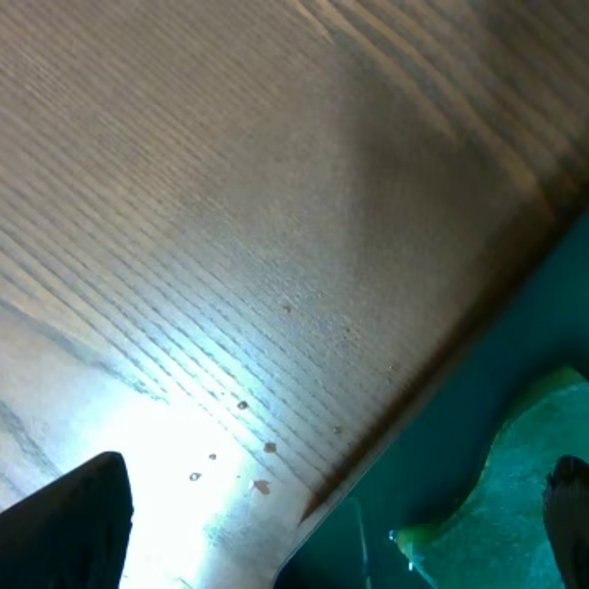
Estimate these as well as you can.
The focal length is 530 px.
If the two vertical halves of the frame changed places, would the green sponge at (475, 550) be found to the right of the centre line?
No
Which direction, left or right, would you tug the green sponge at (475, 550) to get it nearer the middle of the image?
Left
